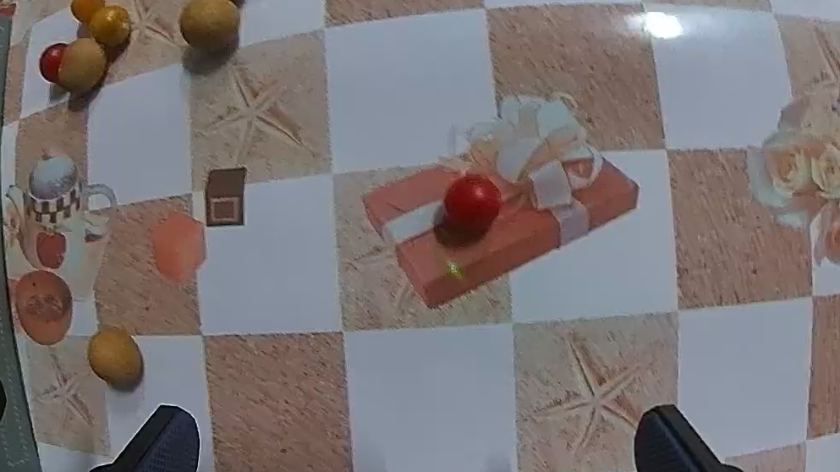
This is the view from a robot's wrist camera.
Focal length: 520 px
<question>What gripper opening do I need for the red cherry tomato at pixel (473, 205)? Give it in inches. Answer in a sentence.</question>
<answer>The red cherry tomato at pixel (473, 205) has a width of 0.8 inches.</answer>
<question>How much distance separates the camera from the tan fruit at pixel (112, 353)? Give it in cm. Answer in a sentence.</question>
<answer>Looking through the camera, the tan fruit at pixel (112, 353) is about 20.4 centimetres away.</answer>
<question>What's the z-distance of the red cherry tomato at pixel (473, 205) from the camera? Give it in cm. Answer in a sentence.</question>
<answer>The red cherry tomato at pixel (473, 205) lies at roughly 18.2 centimetres from the camera.</answer>
